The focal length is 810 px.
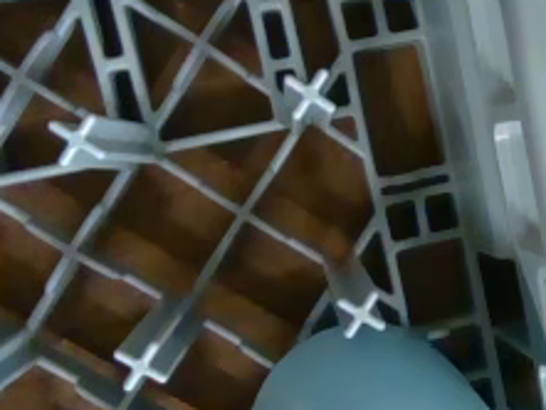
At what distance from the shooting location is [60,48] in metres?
0.276

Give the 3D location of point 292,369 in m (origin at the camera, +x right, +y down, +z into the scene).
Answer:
(0.007, 0.052, 0.255)

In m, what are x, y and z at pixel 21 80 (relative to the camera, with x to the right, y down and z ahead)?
(-0.073, -0.036, 0.272)

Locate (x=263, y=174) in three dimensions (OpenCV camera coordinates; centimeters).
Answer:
(-0.2, -1.0, 27.5)

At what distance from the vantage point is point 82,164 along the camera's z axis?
0.205 metres

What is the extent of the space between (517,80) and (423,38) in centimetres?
8.3

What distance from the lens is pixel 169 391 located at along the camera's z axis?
0.289 m

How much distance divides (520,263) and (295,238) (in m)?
0.085

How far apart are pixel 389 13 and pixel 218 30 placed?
0.055 metres

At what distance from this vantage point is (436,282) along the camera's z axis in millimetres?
279

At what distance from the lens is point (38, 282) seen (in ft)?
0.941

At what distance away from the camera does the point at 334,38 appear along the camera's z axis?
0.898ft

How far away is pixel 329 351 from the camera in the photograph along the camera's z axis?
0.815 ft

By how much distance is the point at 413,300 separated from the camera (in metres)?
0.280

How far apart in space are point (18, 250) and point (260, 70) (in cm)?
9.7

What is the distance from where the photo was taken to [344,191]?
0.280m
